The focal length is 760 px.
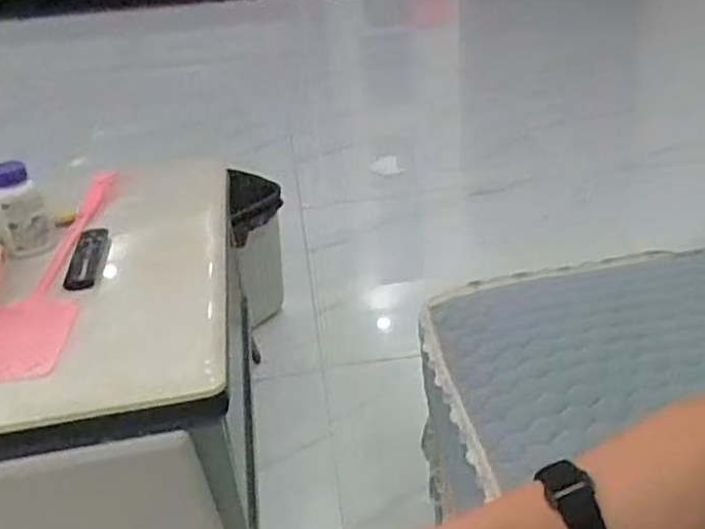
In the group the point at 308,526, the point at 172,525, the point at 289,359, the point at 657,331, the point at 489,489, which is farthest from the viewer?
the point at 289,359

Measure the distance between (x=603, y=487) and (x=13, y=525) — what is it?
2.225ft

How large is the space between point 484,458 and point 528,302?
0.763 ft

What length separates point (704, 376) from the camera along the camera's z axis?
2.409 ft

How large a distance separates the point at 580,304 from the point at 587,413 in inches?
6.80

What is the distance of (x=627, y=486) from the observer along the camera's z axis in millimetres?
432

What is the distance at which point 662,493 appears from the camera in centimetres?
42.8

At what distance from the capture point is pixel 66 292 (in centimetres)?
98.9

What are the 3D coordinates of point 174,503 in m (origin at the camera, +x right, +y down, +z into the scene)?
(-0.202, 0.273, 0.878)

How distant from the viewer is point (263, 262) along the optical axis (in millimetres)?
1663

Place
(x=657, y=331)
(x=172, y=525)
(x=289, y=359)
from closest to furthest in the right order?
1. (x=657, y=331)
2. (x=172, y=525)
3. (x=289, y=359)

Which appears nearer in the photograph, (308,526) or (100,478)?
(100,478)

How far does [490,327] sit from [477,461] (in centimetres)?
18.1

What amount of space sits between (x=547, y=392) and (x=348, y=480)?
2.103ft

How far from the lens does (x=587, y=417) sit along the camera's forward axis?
717 mm

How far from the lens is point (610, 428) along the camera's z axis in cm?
71.6

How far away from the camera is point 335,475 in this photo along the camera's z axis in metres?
1.318

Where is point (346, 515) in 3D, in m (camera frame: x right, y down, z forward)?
(-0.010, 0.422, 1.280)

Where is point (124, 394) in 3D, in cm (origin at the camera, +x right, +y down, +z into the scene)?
(-24.2, 13.8, 82.1)

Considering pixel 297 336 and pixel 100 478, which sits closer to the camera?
pixel 100 478

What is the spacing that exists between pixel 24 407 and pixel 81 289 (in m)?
0.233

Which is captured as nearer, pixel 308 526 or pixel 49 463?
pixel 49 463

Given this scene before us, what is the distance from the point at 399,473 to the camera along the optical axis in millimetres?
1328
